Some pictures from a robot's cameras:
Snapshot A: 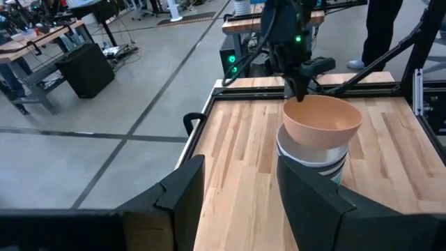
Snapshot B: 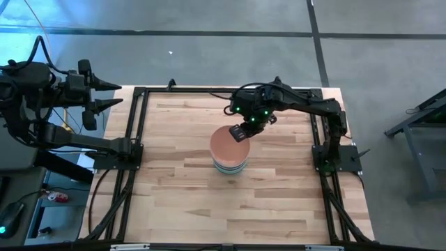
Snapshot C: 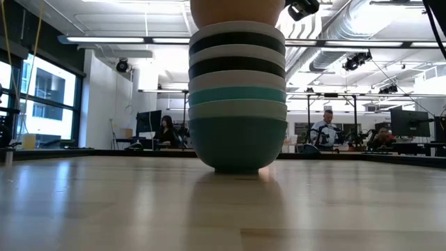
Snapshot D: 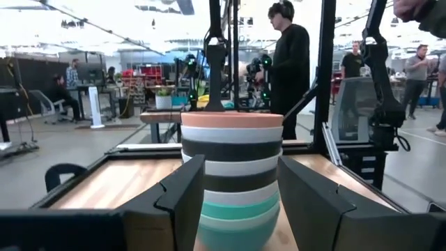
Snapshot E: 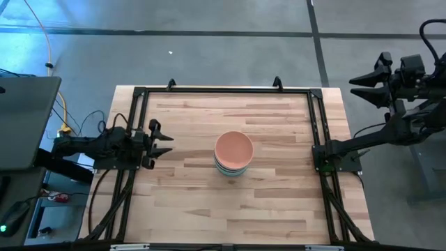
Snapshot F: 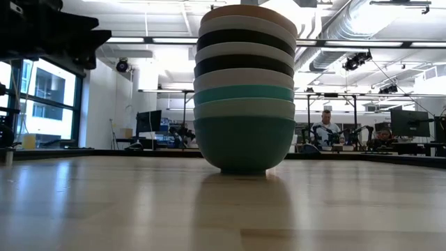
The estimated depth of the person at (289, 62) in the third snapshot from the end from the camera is 1.7 meters.
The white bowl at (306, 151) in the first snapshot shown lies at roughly 0.5 meters from the camera.
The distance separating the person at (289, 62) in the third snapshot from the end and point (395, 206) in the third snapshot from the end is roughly 1.4 meters.
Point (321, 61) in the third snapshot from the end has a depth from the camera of 0.7 meters.
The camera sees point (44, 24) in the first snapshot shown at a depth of 3.2 meters.
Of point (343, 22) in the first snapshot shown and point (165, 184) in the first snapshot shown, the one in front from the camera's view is point (165, 184) in the first snapshot shown.
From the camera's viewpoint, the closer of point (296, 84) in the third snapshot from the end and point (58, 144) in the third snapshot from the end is point (296, 84) in the third snapshot from the end.
